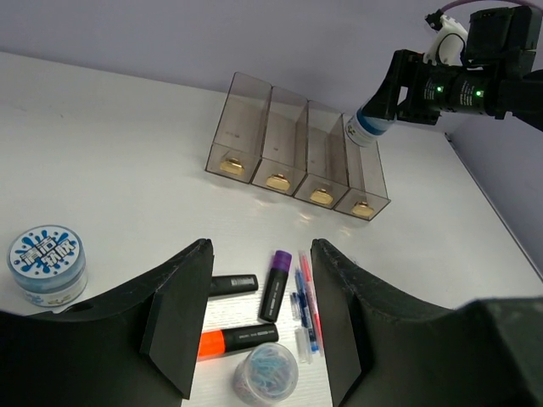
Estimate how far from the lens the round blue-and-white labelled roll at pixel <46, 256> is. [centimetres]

32.0cm

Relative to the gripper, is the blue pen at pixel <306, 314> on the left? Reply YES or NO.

NO

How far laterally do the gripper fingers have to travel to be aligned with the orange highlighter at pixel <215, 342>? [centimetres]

left: 6.1cm

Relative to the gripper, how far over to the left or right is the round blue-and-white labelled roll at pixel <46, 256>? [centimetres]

left: 21.5cm

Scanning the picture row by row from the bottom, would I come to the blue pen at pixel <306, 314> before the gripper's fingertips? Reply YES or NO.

YES

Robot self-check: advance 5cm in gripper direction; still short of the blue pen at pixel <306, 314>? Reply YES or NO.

YES

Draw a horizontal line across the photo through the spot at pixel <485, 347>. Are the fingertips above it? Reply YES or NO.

YES

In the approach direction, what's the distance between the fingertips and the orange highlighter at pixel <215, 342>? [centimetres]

3.9cm

